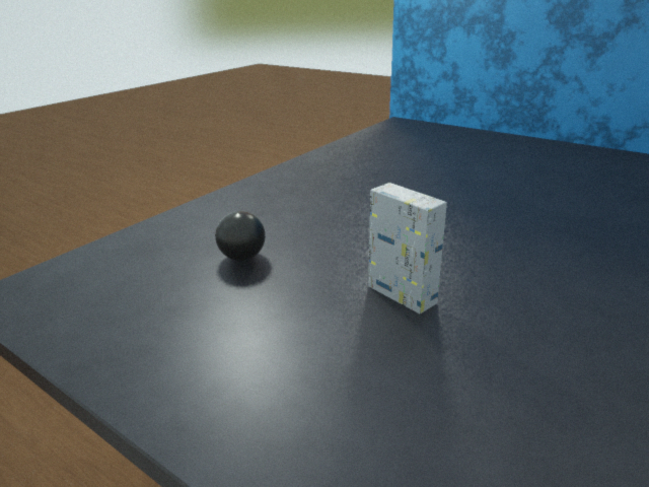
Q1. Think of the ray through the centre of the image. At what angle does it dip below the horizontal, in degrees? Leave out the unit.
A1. 28

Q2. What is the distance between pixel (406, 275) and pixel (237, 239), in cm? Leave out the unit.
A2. 22.3

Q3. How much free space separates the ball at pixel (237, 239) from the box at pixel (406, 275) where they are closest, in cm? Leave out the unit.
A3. 15.2

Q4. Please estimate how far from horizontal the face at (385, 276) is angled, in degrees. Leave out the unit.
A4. 90

